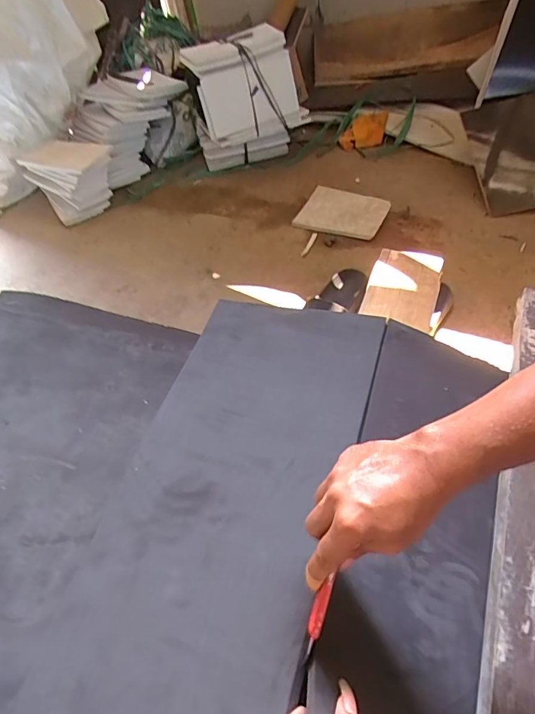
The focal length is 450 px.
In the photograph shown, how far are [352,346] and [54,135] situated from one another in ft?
3.979

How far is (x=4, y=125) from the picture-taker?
1.279m

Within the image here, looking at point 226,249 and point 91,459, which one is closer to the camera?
point 91,459

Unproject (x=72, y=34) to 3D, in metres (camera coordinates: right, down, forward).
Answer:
(-0.518, -0.857, 1.197)

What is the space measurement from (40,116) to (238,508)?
132.5 cm

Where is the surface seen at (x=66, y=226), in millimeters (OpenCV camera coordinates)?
(-592, -386, 1333)

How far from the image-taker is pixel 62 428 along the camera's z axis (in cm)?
76.8

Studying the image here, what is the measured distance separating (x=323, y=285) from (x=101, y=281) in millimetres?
569

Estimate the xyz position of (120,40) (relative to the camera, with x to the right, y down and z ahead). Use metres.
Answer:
(-0.452, -0.972, 1.386)

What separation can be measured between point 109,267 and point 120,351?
0.427 meters

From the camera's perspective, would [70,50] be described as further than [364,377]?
Yes

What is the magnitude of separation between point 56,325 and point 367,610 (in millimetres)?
773

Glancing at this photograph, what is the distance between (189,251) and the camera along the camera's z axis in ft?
3.980

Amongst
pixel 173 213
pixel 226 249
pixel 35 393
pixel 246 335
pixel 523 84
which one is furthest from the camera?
pixel 523 84

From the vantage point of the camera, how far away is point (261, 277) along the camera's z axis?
1.129 m

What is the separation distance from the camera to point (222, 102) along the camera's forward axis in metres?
1.203

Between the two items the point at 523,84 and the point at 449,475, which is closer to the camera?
the point at 449,475

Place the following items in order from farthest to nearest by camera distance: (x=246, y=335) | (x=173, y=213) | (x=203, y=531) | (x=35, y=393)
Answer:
(x=173, y=213) → (x=35, y=393) → (x=246, y=335) → (x=203, y=531)

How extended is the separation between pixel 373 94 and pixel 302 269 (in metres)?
0.941

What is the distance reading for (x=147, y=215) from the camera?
4.340 ft

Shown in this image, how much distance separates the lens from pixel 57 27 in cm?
117.5

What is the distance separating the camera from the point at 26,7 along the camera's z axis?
3.703 ft

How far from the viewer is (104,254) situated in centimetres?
123.5
